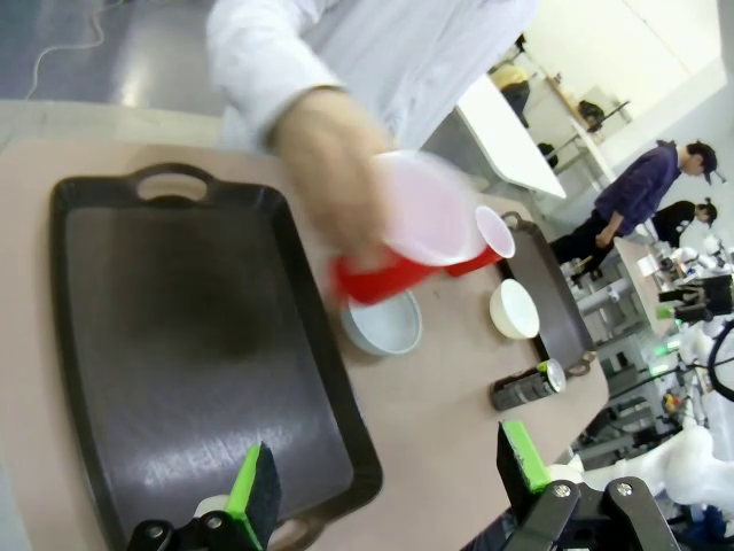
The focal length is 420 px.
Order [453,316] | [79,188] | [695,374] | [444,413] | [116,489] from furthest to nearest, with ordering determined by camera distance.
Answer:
[695,374]
[453,316]
[444,413]
[79,188]
[116,489]

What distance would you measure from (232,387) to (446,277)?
16.94 inches

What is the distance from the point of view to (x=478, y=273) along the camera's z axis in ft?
2.55

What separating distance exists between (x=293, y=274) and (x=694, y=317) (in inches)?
27.54

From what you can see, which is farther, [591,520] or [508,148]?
[508,148]

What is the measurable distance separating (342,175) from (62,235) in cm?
28.3

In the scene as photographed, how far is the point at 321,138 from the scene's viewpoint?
0.29m

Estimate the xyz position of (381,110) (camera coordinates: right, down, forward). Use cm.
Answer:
(2.3, -26.4, 60.6)

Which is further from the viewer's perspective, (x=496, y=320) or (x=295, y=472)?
(x=496, y=320)

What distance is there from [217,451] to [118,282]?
0.18 m

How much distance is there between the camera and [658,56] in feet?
9.64

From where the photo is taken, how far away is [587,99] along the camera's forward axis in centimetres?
357.2

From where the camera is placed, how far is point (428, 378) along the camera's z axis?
562 millimetres

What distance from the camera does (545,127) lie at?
154.12 inches

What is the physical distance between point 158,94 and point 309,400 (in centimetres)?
177.5

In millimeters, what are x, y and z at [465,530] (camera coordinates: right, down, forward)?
(130, 329, 473)

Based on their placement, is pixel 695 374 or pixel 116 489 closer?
pixel 116 489

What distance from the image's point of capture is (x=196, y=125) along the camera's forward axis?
1673mm

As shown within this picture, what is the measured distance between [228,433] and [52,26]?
219.4cm

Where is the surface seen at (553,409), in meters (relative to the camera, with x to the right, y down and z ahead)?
(0.368, 0.251, 0.739)

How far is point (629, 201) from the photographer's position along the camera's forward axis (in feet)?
6.64

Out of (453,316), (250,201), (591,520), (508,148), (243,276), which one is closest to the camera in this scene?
(591,520)

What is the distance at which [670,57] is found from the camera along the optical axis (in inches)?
112.50
